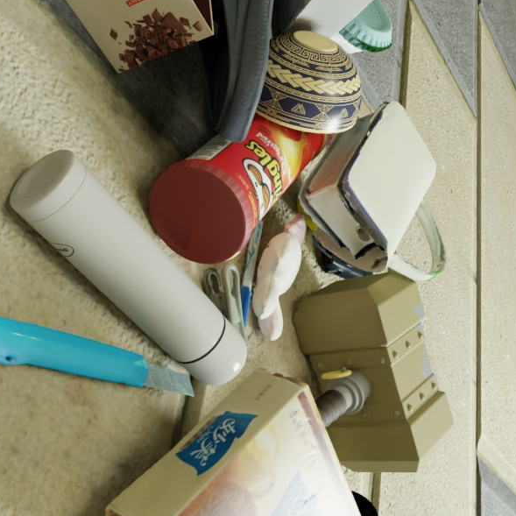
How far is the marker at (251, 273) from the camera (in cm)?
73.9
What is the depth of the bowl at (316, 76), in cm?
71.6
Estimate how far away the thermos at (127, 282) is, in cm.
58.2
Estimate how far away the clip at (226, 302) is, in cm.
68.6
